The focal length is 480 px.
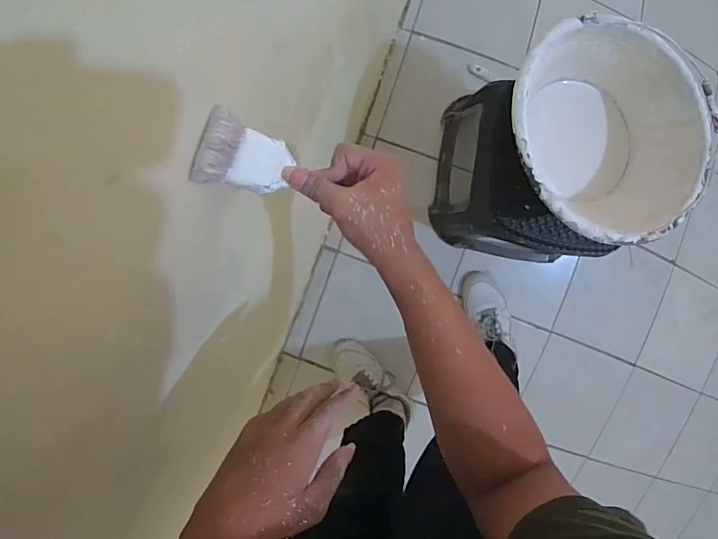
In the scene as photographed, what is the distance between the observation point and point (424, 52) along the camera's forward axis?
1112 millimetres

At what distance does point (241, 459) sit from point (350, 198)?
225mm

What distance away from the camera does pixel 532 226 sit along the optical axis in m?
0.740

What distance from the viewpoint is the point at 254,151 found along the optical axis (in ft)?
1.252

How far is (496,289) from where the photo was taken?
3.819 feet

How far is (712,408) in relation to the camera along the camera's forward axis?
1156 mm

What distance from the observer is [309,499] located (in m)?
0.321

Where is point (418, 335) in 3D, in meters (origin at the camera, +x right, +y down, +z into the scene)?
(0.052, 0.057, 0.411)

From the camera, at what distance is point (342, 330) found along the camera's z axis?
1226mm

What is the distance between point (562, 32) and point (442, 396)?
44.8 centimetres

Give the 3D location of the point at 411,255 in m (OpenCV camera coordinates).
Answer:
(0.045, -0.012, 0.409)

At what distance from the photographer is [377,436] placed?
1.011m

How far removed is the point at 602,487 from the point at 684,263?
691 mm

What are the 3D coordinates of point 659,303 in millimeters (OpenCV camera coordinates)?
(849, 91, 1150)

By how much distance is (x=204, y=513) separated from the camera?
299mm
